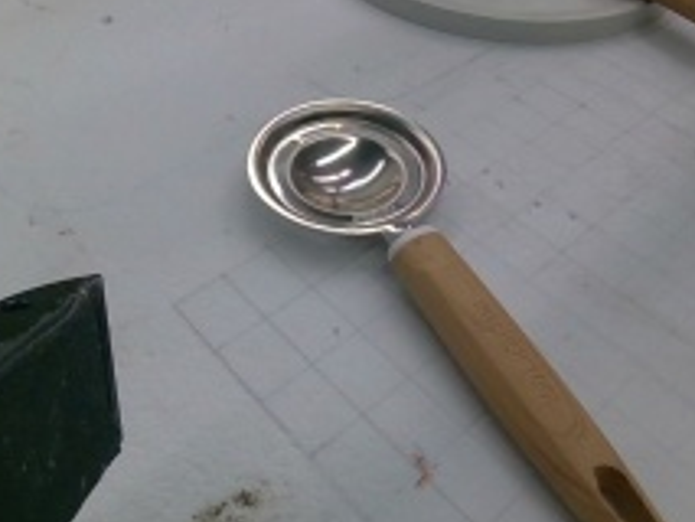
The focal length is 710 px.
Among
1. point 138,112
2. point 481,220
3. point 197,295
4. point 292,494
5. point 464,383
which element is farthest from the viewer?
point 138,112

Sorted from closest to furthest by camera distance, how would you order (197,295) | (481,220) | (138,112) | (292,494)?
(292,494), (197,295), (481,220), (138,112)

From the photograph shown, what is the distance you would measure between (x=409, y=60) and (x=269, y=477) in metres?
0.211

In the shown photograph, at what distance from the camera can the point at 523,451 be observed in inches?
7.99

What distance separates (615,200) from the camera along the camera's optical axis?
0.894 feet

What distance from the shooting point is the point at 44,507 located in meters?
0.078

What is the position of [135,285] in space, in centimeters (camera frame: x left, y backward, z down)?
(7.1, -24.2, 0.8)

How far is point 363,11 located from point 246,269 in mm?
177

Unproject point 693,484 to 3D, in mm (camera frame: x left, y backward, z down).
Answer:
(-99, -197, 64)

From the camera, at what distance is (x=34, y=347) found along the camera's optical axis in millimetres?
76

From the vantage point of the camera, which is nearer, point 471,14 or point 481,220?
point 481,220

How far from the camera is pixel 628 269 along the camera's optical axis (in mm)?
250

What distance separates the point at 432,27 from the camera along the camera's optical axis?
35.0 cm

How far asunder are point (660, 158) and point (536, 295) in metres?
0.099

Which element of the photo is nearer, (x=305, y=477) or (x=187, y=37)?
(x=305, y=477)

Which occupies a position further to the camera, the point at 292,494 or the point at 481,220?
the point at 481,220

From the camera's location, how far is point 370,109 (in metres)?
0.283

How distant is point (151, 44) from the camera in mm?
337

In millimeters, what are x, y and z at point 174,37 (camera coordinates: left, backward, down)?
(82, -341, -106)

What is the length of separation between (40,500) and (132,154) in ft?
0.742

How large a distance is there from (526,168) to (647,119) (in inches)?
2.72

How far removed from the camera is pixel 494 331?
20.8 cm

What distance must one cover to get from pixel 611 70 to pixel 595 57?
1.2cm
